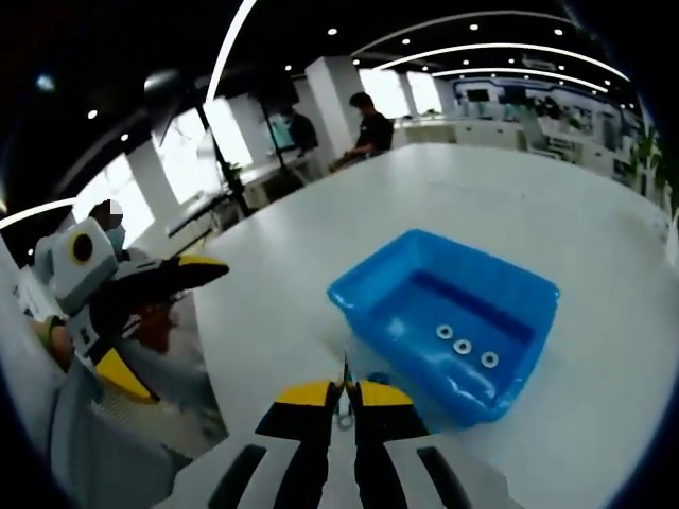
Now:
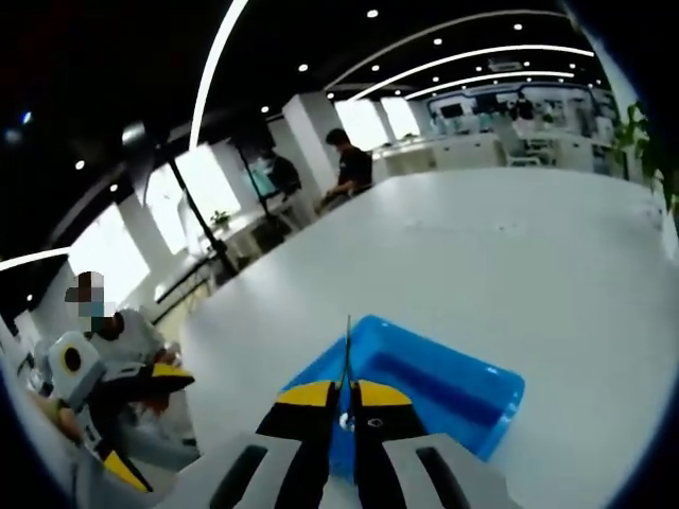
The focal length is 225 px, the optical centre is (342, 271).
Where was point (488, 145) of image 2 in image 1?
[510, 134]
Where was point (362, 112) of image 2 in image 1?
[386, 82]
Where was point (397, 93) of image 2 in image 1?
[424, 69]
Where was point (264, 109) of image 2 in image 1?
[288, 68]
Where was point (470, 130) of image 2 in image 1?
[494, 117]
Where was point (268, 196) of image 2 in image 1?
[285, 149]
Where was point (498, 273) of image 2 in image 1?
[519, 226]
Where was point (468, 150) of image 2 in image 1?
[490, 134]
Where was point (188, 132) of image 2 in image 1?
[207, 84]
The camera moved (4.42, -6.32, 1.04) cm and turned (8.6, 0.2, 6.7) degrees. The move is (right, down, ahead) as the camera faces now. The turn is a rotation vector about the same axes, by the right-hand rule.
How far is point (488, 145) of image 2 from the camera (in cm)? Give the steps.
Match in image 1: (510, 134)
Lens distortion: too large to triangulate
Depth ≈ 168.8 cm
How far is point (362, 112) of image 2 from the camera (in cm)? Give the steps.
Match in image 1: (386, 82)
Lens distortion: too large to triangulate
Depth ≈ 418.7 cm
